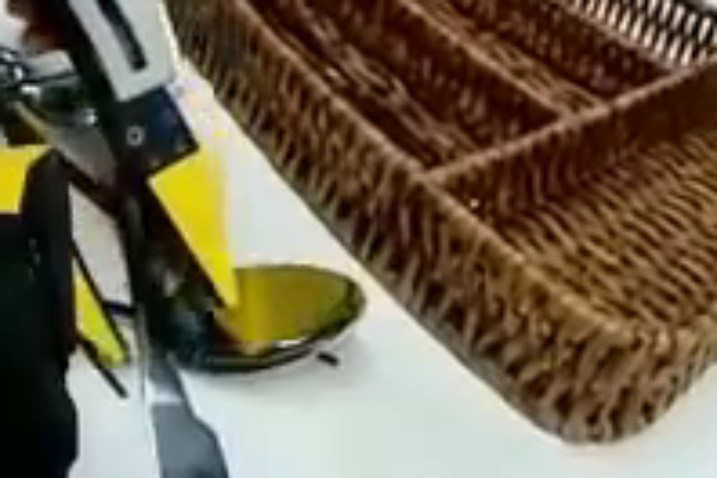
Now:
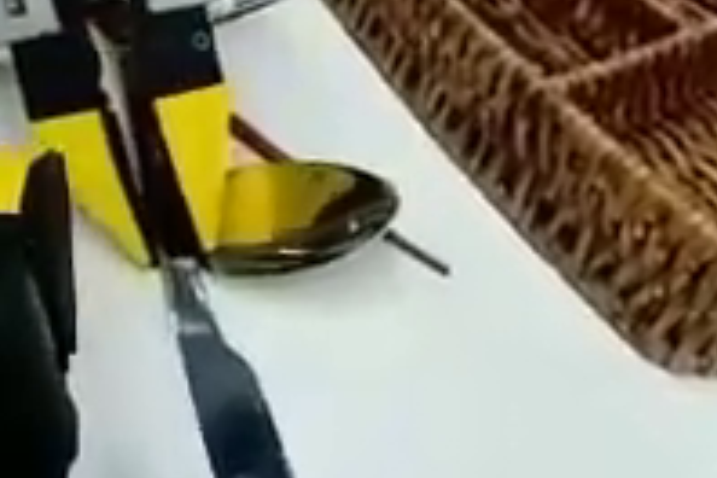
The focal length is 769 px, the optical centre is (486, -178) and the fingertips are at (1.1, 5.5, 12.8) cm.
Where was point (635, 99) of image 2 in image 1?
[518, 185]
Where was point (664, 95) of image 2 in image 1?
[546, 181]
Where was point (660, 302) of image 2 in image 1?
[547, 375]
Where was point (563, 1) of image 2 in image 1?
[447, 92]
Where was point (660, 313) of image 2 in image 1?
[548, 385]
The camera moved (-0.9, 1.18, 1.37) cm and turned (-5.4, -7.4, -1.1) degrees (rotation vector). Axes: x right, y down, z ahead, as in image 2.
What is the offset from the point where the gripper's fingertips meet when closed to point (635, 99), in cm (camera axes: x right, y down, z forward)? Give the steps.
Match in image 1: (518, 185)
Lens distortion: too large to triangulate
Depth ≈ 25.4 cm
Right of the camera ≈ 5.2 cm
Down from the camera ≈ 9.7 cm
Offset = (right, down, depth) − fingertips = (5.2, 9.7, 25.4) − (1.1, 5.5, 12.8) = (4.1, 4.2, 12.6) cm
Would the fingertips close on that exact spot? no
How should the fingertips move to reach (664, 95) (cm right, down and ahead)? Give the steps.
Match in image 1: (546, 181)
Lens distortion: too large to triangulate
Depth ≈ 26.7 cm
Right of the camera ≈ 6.6 cm
Down from the camera ≈ 10.2 cm
Offset = (right, down, depth) − fingertips = (6.6, 10.2, 26.7) − (1.1, 5.5, 12.8) = (5.5, 4.7, 13.9) cm
Would the fingertips close on that exact spot? no
